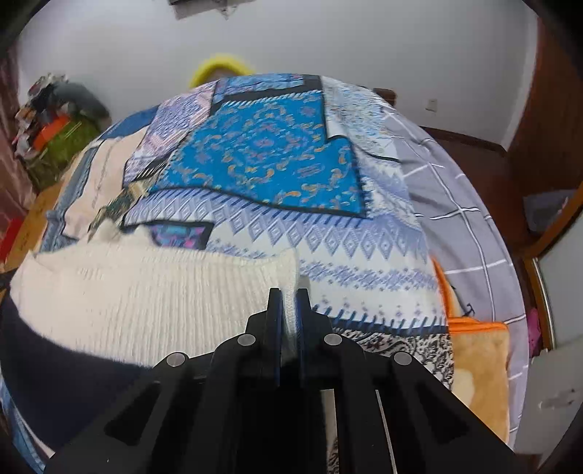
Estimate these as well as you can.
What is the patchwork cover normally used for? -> Covering a bed.
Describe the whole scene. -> A bed with a patterned blue and white patchwork cover stands in a room with a pale wall. A garment that is white in one part and dark in another is spread over the near end of the bed, and a black gripper is at the bottom of the view. Some orange fabric shows at the right edge of the bed, and there is dark brown wood on the right side of the room.
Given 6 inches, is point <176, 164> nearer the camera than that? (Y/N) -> N
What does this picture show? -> A white and dark garment lies on a bed covered with a blue and white patchwork bedspread, with black gripper jaws reaching in from the bottom.
